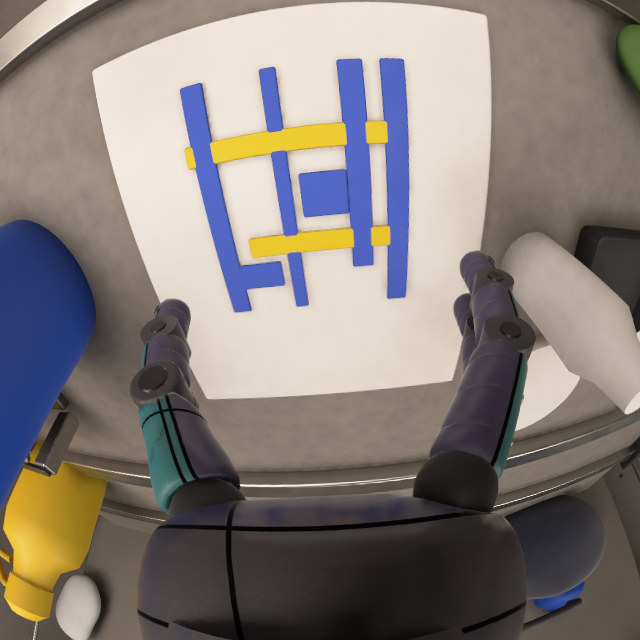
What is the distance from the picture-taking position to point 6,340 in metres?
0.133

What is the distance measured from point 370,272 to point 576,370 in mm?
159

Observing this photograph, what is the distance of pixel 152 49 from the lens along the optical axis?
0.406ft

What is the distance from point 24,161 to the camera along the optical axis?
0.155m

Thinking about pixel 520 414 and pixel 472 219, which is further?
pixel 520 414

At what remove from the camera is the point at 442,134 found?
16.4 cm

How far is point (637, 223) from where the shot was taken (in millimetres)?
189

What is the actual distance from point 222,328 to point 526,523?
3.273ft

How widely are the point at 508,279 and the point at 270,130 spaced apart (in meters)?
0.158

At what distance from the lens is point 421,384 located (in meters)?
0.302

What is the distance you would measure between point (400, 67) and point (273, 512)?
8.10 inches

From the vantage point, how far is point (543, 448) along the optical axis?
38.4 centimetres

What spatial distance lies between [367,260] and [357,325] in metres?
0.060

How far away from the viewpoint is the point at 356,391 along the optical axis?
0.314 metres

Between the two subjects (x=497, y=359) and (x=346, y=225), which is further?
(x=346, y=225)

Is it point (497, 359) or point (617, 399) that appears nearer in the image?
point (497, 359)

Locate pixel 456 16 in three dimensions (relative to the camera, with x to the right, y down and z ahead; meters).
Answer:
(0.082, -0.183, 0.114)

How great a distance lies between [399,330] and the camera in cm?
25.9

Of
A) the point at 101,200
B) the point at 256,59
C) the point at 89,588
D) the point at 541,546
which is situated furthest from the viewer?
the point at 89,588

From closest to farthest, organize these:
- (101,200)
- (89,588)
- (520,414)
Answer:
(101,200) < (520,414) < (89,588)

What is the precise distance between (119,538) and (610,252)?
5.276 feet

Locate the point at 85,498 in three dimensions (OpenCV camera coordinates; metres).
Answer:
(-0.466, 0.355, 0.433)

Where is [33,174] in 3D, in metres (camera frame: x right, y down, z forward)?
(-0.237, -0.120, 0.164)
